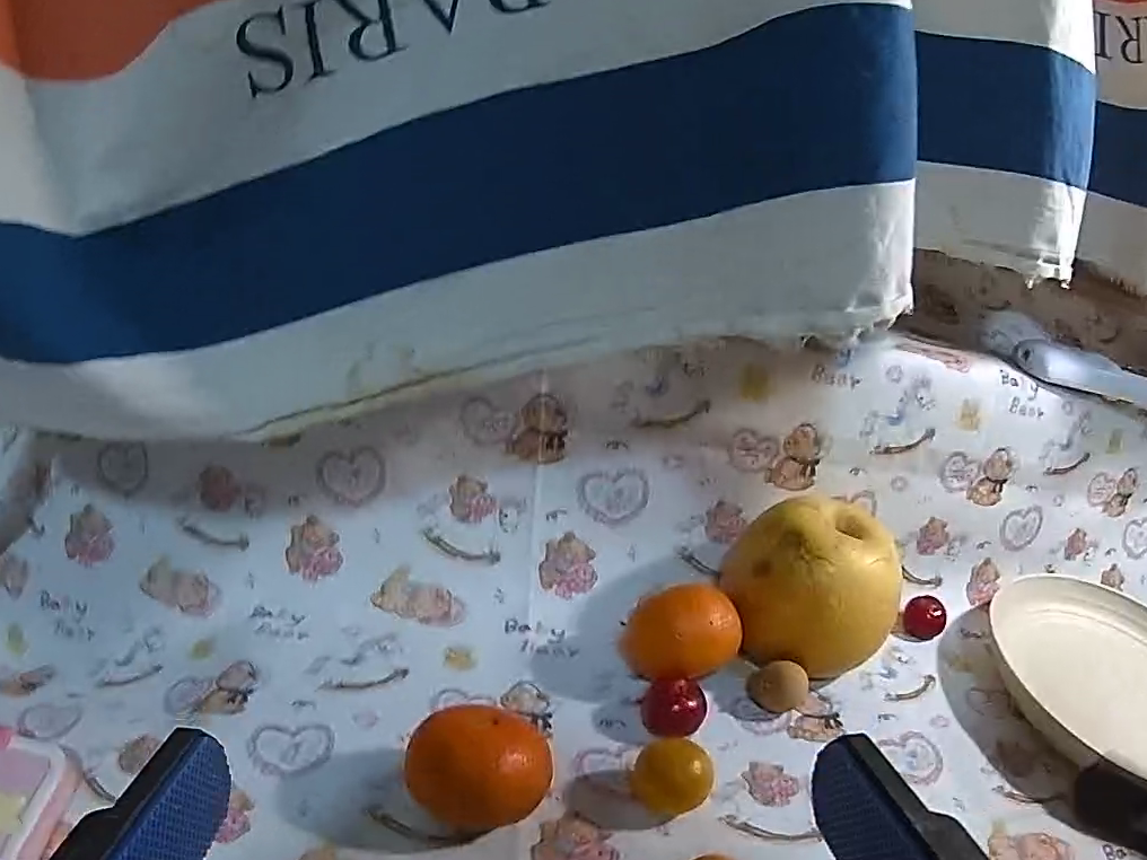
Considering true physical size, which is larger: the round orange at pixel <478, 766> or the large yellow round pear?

The large yellow round pear.

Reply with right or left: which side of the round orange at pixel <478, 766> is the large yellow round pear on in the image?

Right.

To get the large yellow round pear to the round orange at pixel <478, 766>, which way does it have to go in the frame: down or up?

Down.

